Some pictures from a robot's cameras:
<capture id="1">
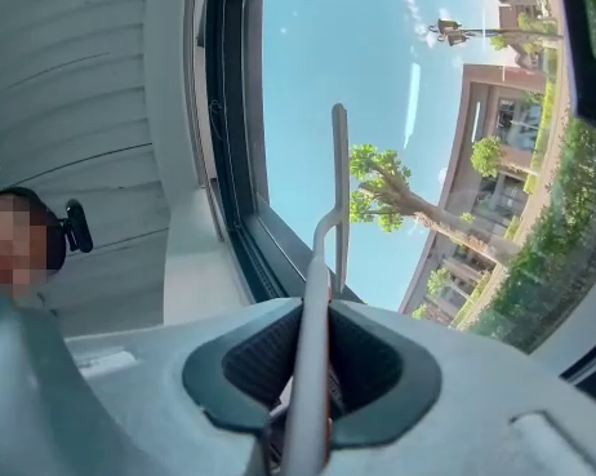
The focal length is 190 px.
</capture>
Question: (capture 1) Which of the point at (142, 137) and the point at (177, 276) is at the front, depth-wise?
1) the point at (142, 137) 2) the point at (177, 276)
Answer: 2

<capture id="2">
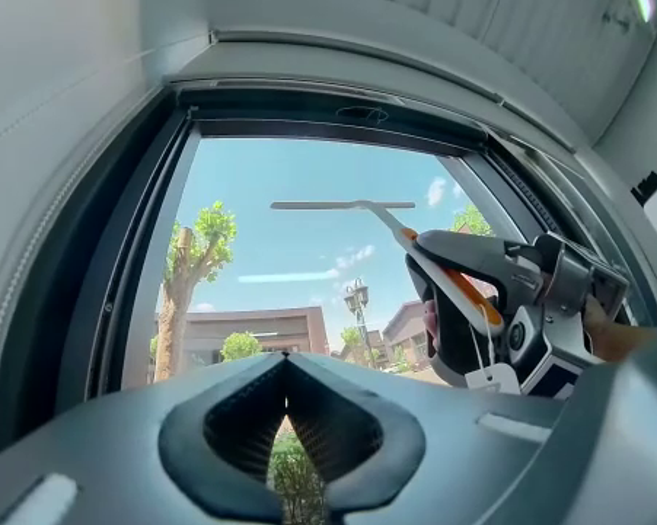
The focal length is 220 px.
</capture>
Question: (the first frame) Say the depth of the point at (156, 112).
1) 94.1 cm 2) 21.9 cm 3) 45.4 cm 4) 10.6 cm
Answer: 1

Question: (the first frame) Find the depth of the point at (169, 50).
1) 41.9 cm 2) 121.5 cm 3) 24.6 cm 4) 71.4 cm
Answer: 4

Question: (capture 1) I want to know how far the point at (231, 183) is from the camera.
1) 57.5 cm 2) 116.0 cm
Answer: 1

